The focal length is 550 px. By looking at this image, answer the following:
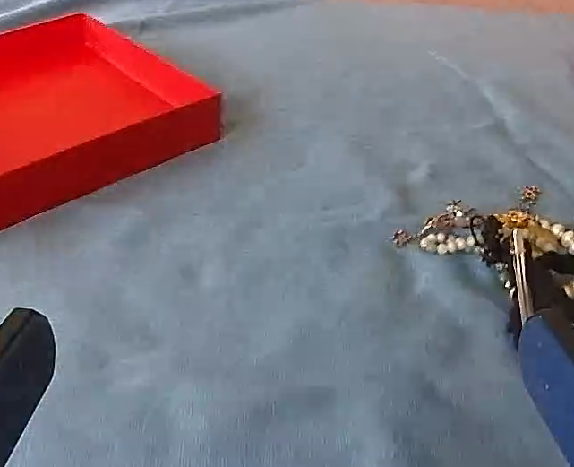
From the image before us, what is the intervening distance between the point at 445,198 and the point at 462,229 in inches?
1.31

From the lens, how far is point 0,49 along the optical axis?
0.441m

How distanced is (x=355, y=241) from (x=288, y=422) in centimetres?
11.9

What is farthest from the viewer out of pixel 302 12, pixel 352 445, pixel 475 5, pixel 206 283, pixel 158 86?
pixel 475 5

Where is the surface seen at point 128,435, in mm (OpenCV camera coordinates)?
(-62, 82, 204)

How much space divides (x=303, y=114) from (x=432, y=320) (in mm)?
211

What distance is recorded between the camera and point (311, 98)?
1.405 ft

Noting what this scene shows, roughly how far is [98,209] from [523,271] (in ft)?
0.779

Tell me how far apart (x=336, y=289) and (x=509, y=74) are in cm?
32.3

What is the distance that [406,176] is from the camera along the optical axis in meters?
0.349

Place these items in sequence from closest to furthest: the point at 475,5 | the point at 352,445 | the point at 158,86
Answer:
1. the point at 352,445
2. the point at 158,86
3. the point at 475,5

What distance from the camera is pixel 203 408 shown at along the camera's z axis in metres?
0.215

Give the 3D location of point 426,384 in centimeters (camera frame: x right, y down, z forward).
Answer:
(5.9, 6.5, 22.4)

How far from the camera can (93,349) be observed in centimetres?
23.5

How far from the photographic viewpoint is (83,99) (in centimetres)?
41.3

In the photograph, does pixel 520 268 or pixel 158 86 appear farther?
pixel 158 86

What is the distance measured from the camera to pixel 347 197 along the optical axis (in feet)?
1.084

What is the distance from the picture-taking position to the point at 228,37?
0.529m

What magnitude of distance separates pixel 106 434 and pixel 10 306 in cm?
9.1

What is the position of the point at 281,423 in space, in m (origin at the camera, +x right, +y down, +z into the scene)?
(-0.002, 0.076, 0.211)

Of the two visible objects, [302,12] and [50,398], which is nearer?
[50,398]

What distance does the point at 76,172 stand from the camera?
31.1cm

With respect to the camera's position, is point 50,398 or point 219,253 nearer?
point 50,398
